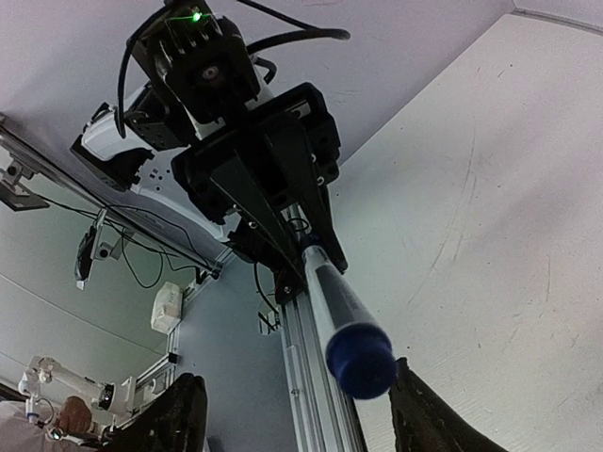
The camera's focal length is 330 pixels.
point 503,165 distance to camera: 40.7 cm
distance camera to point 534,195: 34.5 cm
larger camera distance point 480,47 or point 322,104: Point 480,47
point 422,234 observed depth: 46.9 cm
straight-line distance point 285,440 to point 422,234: 38.4 cm
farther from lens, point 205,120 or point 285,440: Point 285,440
